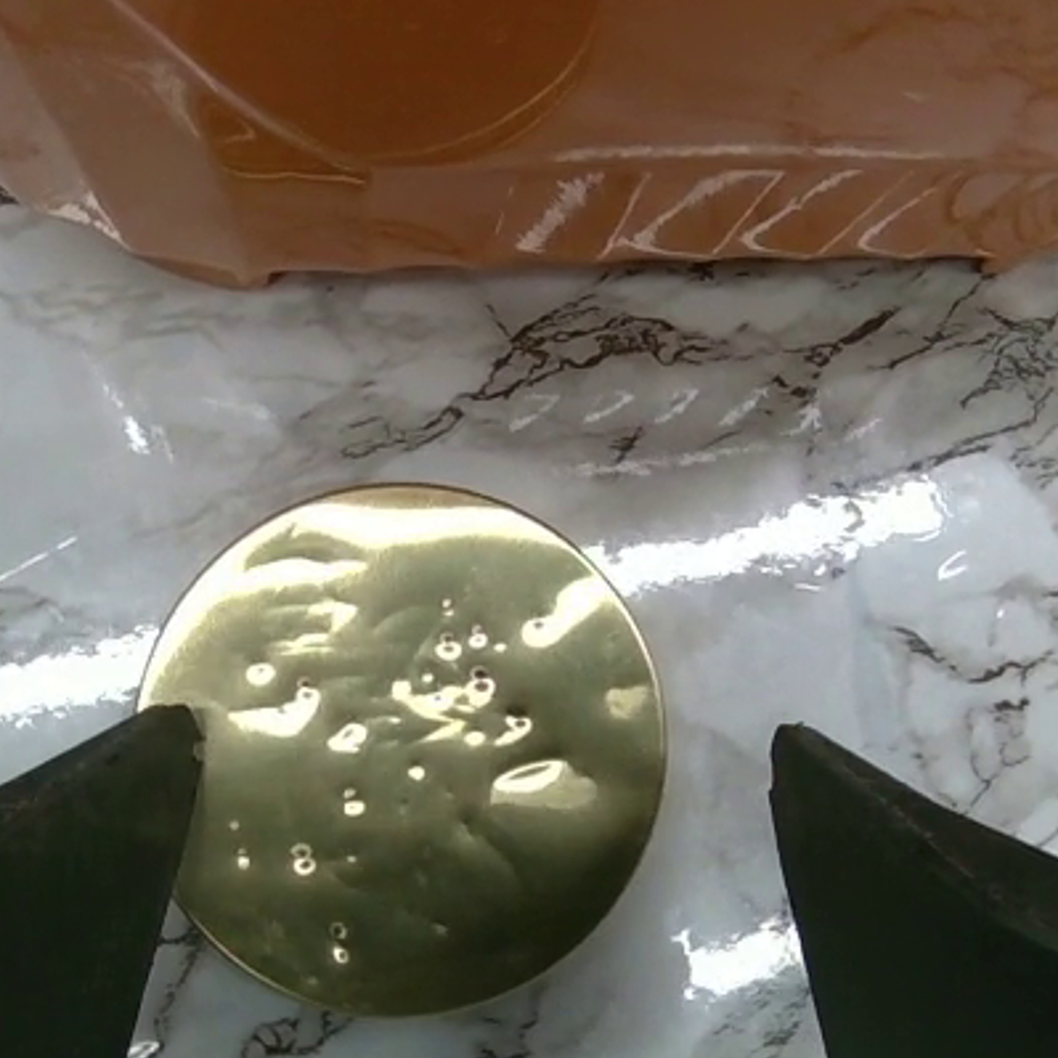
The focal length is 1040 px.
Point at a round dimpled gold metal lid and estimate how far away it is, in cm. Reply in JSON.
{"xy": [417, 680], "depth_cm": 16.2}
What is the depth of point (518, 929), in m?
0.16
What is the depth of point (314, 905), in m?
0.16
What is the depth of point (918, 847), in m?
0.10
